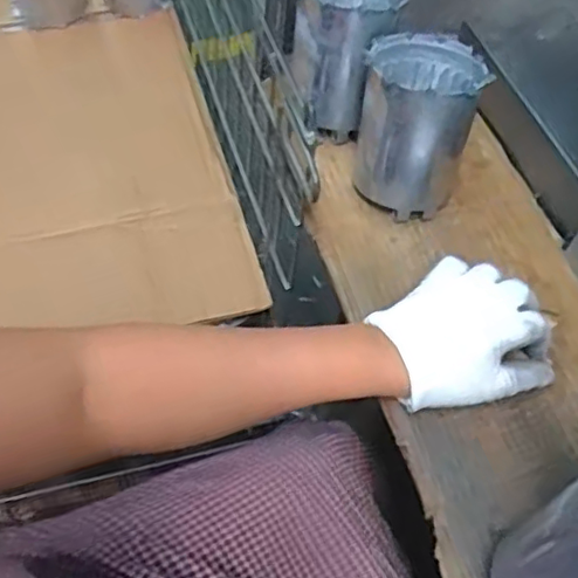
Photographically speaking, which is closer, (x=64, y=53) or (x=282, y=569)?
(x=282, y=569)

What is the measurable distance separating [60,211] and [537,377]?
0.84 meters

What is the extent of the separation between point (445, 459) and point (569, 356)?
0.14m

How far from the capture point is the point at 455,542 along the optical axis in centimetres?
44.5

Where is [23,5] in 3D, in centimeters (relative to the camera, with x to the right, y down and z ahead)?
(-36.4, -39.0, 94.3)

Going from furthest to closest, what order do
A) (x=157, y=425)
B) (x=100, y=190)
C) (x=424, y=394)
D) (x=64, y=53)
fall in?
(x=100, y=190)
(x=64, y=53)
(x=424, y=394)
(x=157, y=425)

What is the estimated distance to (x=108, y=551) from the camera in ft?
1.69

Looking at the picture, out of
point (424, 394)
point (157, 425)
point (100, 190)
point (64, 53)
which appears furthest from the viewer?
point (100, 190)

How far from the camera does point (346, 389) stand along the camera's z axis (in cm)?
46.7

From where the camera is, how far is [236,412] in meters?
0.44

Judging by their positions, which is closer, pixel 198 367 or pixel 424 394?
pixel 198 367

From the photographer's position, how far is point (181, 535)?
55.9 centimetres

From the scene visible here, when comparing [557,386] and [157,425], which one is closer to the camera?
[157,425]

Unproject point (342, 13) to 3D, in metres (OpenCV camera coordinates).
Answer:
(0.043, -0.223, 0.555)

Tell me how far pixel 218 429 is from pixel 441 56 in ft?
1.17

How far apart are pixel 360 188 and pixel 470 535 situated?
0.940ft

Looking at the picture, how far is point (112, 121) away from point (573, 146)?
2.351ft

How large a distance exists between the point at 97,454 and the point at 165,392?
0.05 metres

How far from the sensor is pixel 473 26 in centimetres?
65.8

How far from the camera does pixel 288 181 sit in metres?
0.62

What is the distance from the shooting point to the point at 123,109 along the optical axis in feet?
3.40

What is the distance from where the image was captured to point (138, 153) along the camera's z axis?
108.2 cm

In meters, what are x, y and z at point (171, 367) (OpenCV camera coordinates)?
(-0.071, 0.048, 0.418)
